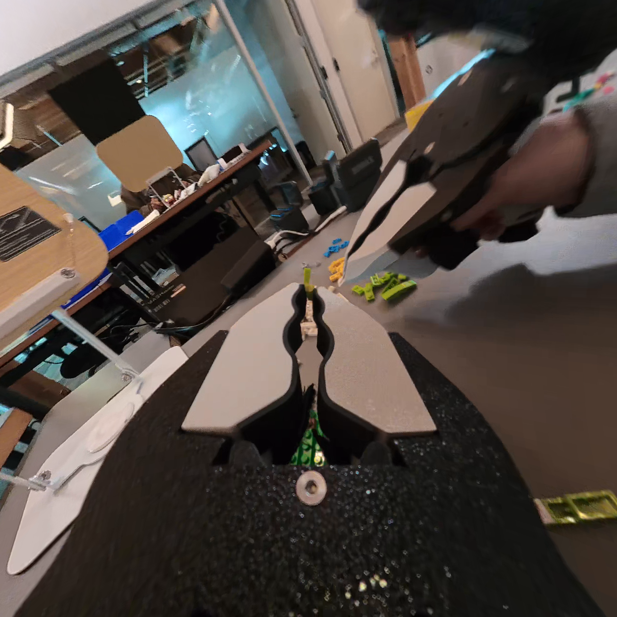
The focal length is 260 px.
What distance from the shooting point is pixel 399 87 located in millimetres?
4453

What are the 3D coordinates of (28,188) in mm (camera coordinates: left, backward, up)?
(330, -306, 141)

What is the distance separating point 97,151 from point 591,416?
5.581ft

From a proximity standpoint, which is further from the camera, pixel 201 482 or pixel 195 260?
pixel 195 260

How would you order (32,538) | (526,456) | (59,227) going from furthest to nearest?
(59,227), (32,538), (526,456)

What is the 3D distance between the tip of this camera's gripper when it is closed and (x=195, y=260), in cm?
180.6

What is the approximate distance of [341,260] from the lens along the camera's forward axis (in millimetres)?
338

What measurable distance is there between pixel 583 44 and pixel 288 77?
17.364 feet

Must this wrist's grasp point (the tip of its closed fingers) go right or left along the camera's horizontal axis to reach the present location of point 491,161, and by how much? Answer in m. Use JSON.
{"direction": "right", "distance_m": 0.090}

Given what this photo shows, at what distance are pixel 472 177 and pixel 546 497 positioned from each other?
0.15 meters

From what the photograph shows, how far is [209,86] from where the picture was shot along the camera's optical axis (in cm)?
317.6

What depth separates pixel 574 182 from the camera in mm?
139

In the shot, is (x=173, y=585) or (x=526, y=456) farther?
(x=526, y=456)

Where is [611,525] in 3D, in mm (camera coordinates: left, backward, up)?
(-115, -99, -83)

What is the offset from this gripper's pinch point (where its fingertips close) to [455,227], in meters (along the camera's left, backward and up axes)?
(-0.092, -0.020, 0.041)

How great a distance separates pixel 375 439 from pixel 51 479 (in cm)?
43.1

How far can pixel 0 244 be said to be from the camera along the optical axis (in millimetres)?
269

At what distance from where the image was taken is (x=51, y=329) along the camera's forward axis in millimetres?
1326

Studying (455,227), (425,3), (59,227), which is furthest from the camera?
(59,227)

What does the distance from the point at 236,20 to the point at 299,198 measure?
4768mm

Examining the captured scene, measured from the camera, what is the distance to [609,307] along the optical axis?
0.15 meters

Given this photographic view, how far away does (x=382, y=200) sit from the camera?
7.59 inches

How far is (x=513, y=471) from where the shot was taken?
0.183ft

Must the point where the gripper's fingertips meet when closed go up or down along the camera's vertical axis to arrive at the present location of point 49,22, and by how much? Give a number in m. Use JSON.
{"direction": "up", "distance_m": 2.611}

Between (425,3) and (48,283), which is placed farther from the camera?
(48,283)

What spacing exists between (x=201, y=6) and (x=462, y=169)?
15.057 ft

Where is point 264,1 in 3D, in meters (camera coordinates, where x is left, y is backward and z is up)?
(0.588, -3.469, 4.110)
